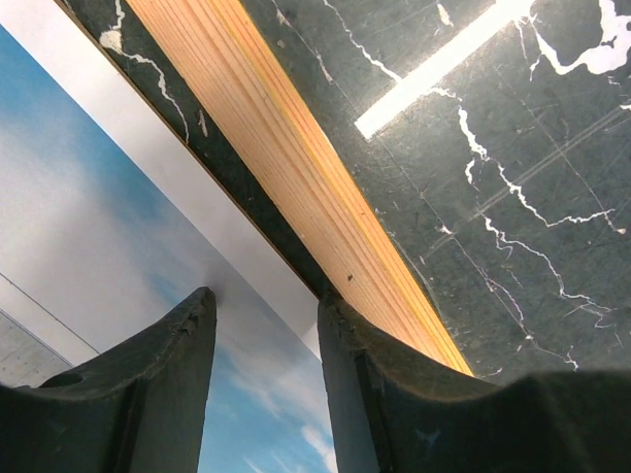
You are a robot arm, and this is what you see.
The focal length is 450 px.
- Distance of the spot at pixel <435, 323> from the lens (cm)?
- Somewhere near 16.1 cm.
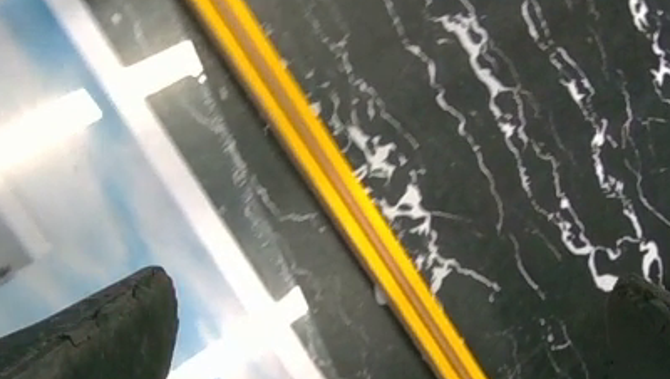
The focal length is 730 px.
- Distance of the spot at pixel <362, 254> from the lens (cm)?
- Somewhere near 42.8 cm.
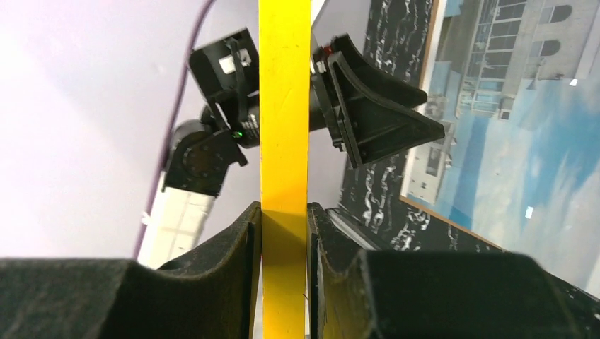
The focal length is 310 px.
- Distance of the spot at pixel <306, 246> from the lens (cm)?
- Somewhere near 13.2 cm.
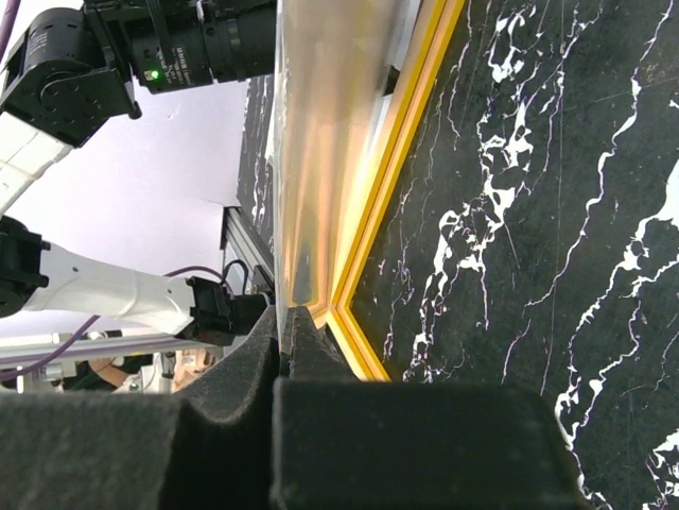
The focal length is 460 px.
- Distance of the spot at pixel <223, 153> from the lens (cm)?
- Somewhere near 87.1 cm.
